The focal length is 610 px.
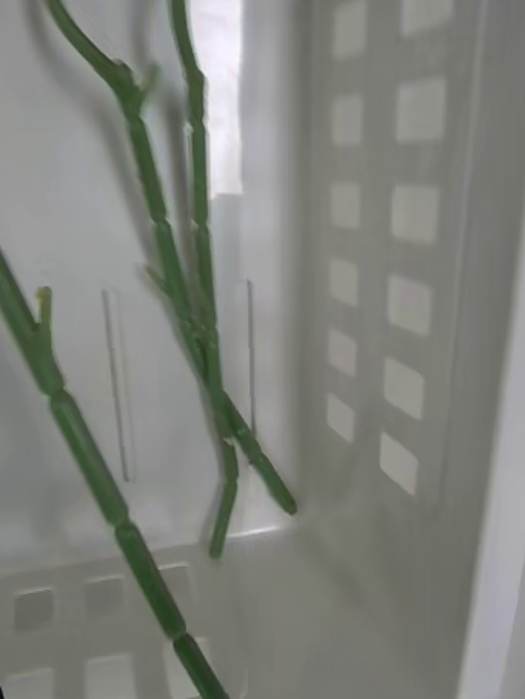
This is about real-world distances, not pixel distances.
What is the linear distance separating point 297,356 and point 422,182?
0.300ft

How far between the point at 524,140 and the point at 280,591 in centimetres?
17.1

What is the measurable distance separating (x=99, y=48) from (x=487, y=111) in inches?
4.61

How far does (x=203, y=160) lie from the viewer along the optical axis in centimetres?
20.5

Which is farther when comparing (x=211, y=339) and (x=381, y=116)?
(x=211, y=339)

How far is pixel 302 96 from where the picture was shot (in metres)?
0.209

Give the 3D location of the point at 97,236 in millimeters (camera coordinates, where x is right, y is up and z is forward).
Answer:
(-54, 37, 202)

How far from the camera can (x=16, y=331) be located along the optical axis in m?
0.202

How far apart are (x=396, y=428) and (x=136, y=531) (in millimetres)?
113

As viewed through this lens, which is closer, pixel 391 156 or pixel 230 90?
pixel 391 156

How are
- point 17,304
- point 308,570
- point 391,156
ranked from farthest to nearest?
point 308,570, point 17,304, point 391,156

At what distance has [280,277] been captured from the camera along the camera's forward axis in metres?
0.225

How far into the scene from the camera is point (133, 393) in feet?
0.720

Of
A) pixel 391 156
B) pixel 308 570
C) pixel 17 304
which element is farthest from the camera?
pixel 308 570

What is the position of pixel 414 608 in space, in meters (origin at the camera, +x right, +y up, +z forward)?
(0.048, -0.082, 0.184)

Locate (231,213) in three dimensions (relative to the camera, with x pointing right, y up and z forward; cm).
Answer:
(-1.1, 4.7, 21.3)

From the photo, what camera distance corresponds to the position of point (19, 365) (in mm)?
206

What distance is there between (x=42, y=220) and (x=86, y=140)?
2.9 cm

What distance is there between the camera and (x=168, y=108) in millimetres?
198

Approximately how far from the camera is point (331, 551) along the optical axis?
0.771ft

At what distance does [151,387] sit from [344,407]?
0.229 ft

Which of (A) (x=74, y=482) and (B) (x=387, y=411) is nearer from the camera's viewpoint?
(B) (x=387, y=411)

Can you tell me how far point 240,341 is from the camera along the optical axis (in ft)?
0.742
